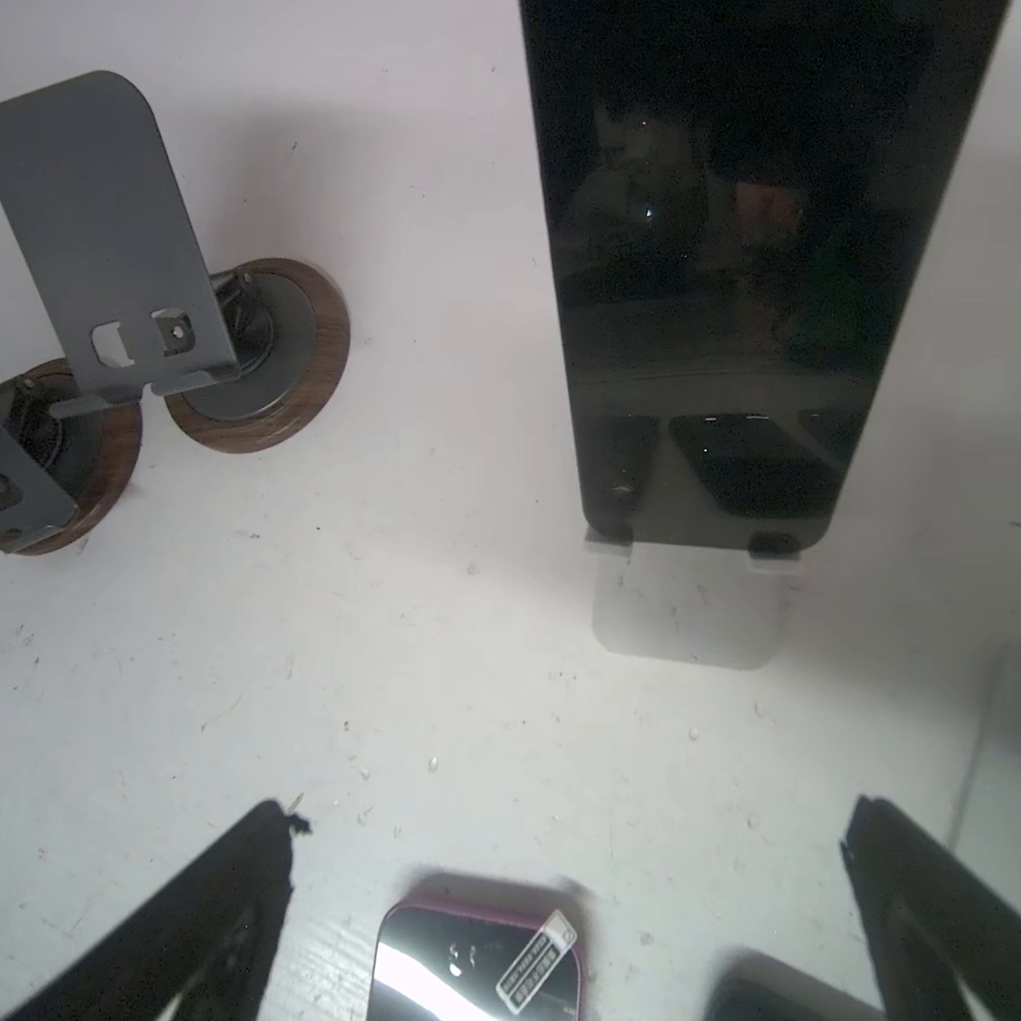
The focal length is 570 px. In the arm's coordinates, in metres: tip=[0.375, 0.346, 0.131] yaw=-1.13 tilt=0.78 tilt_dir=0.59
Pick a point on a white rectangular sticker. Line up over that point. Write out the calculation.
White rectangular sticker: at (553, 941)
Spot straight below the gripper: (626, 762)
Gap right in the image ≈ -0.024 m
Gap up in the image ≈ -0.049 m
Image right, in the arm's axes = (cos(yaw), sin(yaw)) = (cos(-1.13), sin(-1.13)) = (0.427, -0.904)
Image up, in the arm's axes = (-sin(yaw), cos(yaw)) = (0.904, 0.427)
Move = gap right * image right + gap up * image up = -0.024 * (0.427, -0.904) + (-0.049) * (0.904, 0.427) = (-0.055, 0.001) m
New position = tip + move = (0.375, 0.346) + (-0.055, 0.001) = (0.320, 0.347) m
Distance to move = sqrt((-0.055)^2 + 0.001^2) = 0.055 m
Lined up before the move (within 0.02 m)? 0.055 >= 0.02, so no
